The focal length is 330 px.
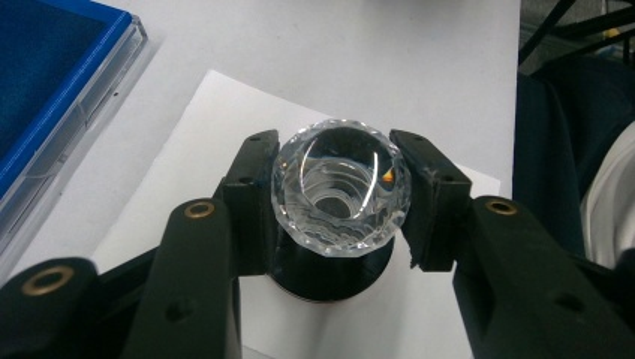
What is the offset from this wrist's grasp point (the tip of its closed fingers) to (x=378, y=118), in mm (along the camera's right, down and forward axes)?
(25, -25, 52)

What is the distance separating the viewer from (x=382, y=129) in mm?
158

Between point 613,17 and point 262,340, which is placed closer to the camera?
point 262,340

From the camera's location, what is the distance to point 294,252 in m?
0.11

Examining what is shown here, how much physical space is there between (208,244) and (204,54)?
0.423 ft

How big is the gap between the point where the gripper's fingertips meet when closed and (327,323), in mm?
62

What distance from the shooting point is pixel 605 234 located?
0.20 m

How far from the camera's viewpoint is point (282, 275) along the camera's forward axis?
0.381ft

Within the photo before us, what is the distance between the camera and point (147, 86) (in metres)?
0.15

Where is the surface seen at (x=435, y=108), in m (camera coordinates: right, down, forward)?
(0.060, -0.037, 0.166)

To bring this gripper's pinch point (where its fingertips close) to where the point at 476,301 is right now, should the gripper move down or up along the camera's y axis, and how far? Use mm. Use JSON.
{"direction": "down", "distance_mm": 32}

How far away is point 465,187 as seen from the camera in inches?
3.10

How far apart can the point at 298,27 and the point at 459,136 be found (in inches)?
4.03

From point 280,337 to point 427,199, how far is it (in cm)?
7.8

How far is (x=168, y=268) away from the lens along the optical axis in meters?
0.06

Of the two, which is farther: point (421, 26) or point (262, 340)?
point (421, 26)

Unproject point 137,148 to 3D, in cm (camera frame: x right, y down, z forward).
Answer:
(-8.0, -1.4, 14.2)

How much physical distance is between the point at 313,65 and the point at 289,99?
2.5 cm

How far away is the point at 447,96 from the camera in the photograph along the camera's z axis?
16.9cm

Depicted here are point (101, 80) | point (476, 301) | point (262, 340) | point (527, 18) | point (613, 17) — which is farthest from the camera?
point (527, 18)

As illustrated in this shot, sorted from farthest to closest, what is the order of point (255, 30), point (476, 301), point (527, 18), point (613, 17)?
point (527, 18), point (613, 17), point (255, 30), point (476, 301)

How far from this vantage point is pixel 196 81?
158 mm

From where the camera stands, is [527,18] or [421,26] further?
[527,18]

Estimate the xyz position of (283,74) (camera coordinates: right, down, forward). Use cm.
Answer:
(-1.7, -5.4, 16.4)

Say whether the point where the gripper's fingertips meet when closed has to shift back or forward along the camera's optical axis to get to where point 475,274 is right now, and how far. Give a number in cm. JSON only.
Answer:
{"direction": "back", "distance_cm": 3.4}

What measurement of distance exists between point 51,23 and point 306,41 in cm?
11.7

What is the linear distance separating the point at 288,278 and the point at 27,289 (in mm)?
73
